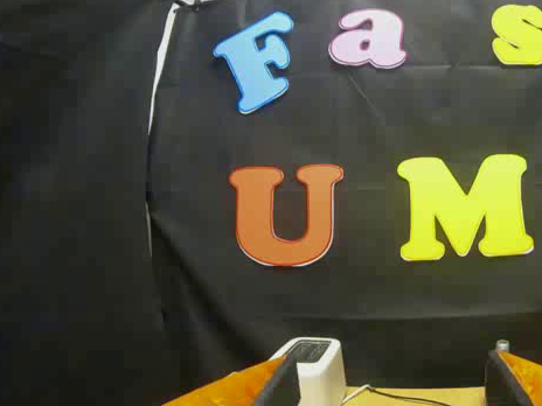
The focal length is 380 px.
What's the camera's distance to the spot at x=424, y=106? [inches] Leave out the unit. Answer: 34.9
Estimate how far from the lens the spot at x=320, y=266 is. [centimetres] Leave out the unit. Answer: 92.7
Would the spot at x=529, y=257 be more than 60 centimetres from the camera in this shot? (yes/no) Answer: Yes
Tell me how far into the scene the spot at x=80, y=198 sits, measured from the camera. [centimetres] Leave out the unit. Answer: 91.6
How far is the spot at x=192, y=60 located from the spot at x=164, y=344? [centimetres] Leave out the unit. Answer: 99.1
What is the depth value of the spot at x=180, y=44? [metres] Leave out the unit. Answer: 1.204
